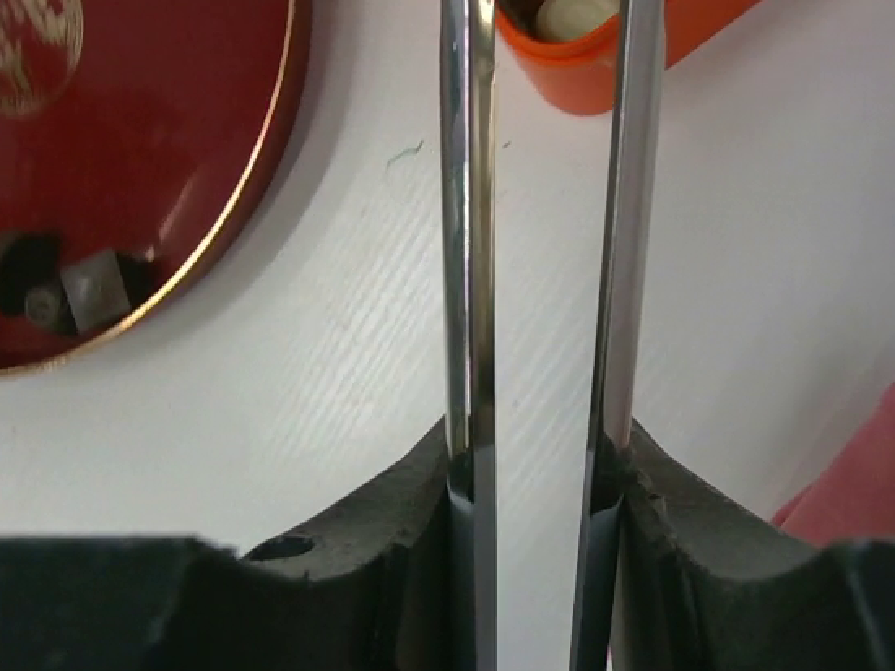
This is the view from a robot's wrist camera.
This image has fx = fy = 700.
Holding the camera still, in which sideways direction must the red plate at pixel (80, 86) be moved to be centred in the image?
right
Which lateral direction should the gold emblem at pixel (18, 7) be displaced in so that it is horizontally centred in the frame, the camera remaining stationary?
right
